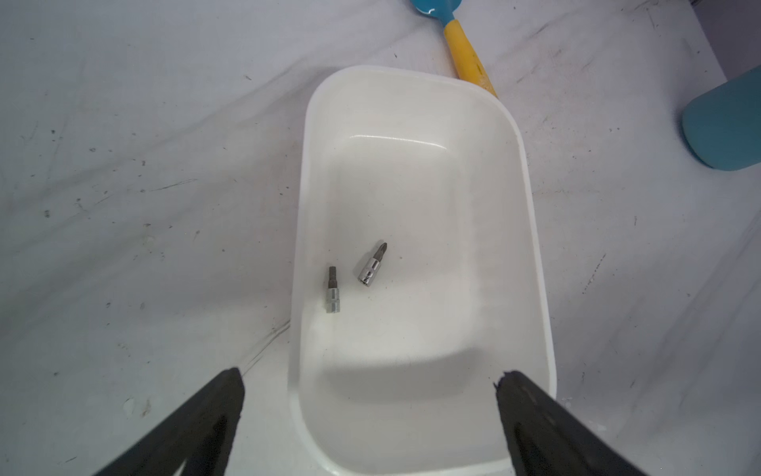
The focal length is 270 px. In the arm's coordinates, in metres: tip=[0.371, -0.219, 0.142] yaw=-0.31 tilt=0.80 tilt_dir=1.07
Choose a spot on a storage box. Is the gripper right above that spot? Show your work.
Storage box: at (506, 248)
Spot straight below the gripper: (345, 353)
Offset right in the picture: about 0.123 m
Offset up in the picture: about 0.073 m
Picture right, in the arm's axes = (cos(yaw), sin(yaw)) = (cos(-0.31), sin(-0.31)) = (0.952, -0.305)
Picture up, in the arm's axes = (-sin(yaw), cos(yaw)) = (0.305, 0.952)
Move = offset right * picture right + offset up * picture up = 0.123 * (0.952, -0.305) + 0.073 * (0.305, 0.952) = (0.139, 0.032) m
Goal = tip + move = (0.371, -0.219) + (0.139, 0.032) = (0.510, -0.187) m
Distance to move = sqrt(0.139^2 + 0.032^2) = 0.143 m
Lined up (within 0.02 m)? 0.143 >= 0.02, so no
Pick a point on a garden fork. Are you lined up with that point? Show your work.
Garden fork: at (470, 53)
Spot straight below the gripper: (345, 353)
Offset right in the picture: about 0.119 m
Offset up in the picture: about 0.269 m
Picture right, in the arm's axes = (cos(yaw), sin(yaw)) = (cos(-0.31), sin(-0.31)) = (0.952, -0.305)
Picture up, in the arm's axes = (-sin(yaw), cos(yaw)) = (0.305, 0.952)
Move = offset right * picture right + offset up * picture up = 0.119 * (0.952, -0.305) + 0.269 * (0.305, 0.952) = (0.195, 0.220) m
Goal = tip + move = (0.371, -0.219) + (0.195, 0.220) = (0.566, 0.001) m
Distance to move = sqrt(0.195^2 + 0.220^2) = 0.294 m
Lined up (within 0.02 m)? 0.294 >= 0.02, so no
